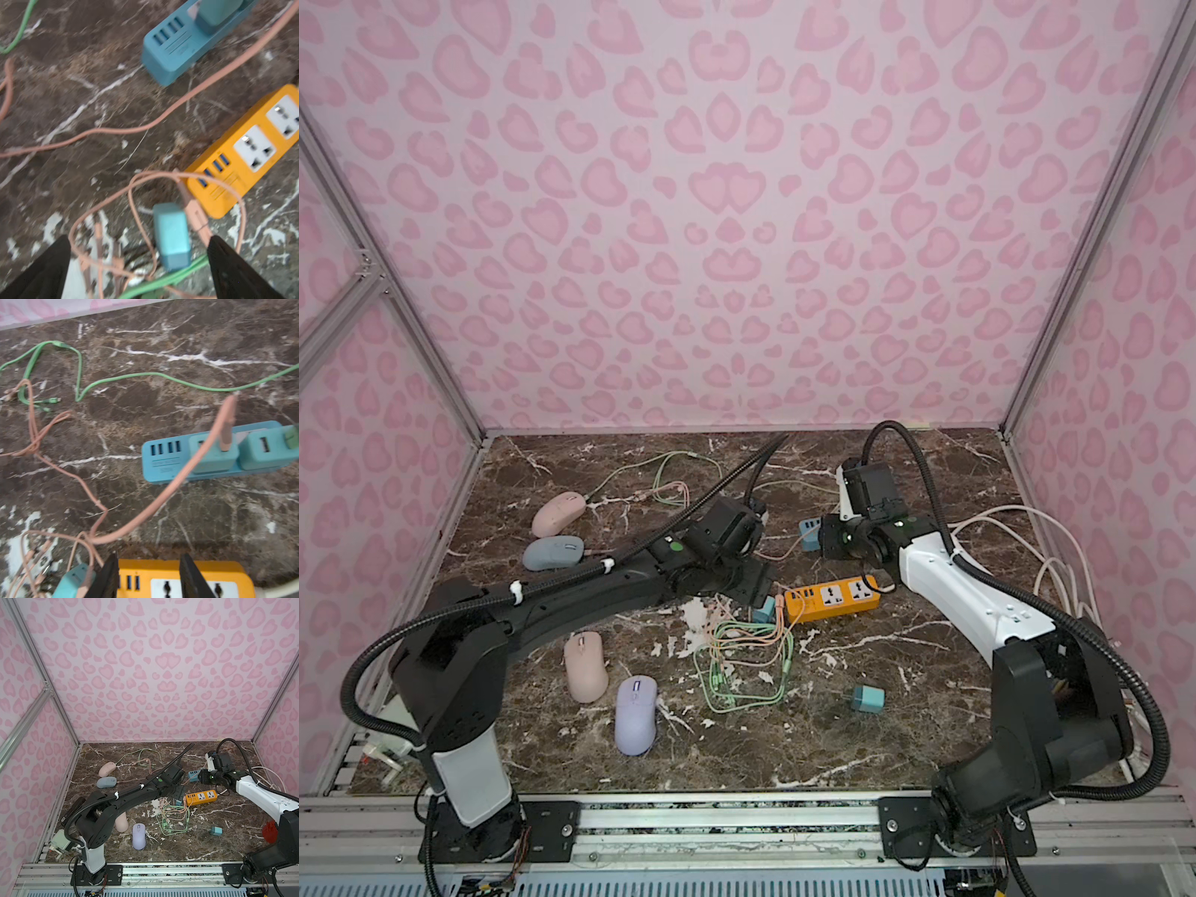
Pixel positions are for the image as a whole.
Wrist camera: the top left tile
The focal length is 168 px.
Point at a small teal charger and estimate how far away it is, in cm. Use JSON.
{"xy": [172, 236], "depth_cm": 14.8}
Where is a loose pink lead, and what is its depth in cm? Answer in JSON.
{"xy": [129, 197], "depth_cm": 18.5}
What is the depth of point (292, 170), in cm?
20.4
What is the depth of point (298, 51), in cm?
22.3
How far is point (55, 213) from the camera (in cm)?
18.3
